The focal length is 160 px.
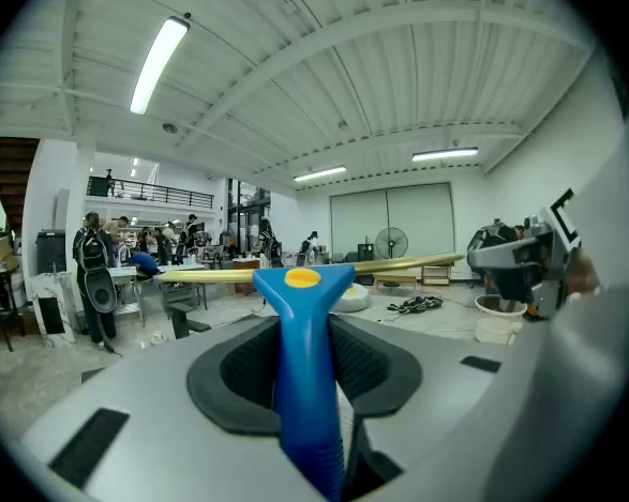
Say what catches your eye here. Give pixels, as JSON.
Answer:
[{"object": "blue handle", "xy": [302, 346]}]

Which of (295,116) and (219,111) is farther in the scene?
(295,116)

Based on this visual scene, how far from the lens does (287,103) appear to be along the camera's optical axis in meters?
1.536

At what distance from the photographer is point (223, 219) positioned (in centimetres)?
558.4

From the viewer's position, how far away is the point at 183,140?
1.772 meters

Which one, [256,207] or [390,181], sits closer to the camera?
[390,181]

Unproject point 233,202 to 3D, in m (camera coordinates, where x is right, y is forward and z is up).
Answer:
(-3.140, 5.597, 1.852)

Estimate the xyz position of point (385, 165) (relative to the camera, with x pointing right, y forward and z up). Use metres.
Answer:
(1.760, 3.486, 2.067)

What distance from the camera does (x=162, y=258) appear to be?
83.03 inches

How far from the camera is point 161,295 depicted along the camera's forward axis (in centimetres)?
197.0

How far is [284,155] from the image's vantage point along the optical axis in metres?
2.897

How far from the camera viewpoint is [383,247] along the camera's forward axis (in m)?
4.041

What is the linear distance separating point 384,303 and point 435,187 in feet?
11.415

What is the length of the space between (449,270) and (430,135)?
317.3 cm

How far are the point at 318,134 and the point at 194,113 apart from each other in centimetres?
188.8

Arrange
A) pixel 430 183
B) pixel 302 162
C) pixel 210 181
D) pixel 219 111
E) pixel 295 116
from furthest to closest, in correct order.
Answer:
pixel 210 181 → pixel 430 183 → pixel 302 162 → pixel 295 116 → pixel 219 111

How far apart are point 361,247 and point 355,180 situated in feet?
6.846

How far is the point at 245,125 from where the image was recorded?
1857 mm
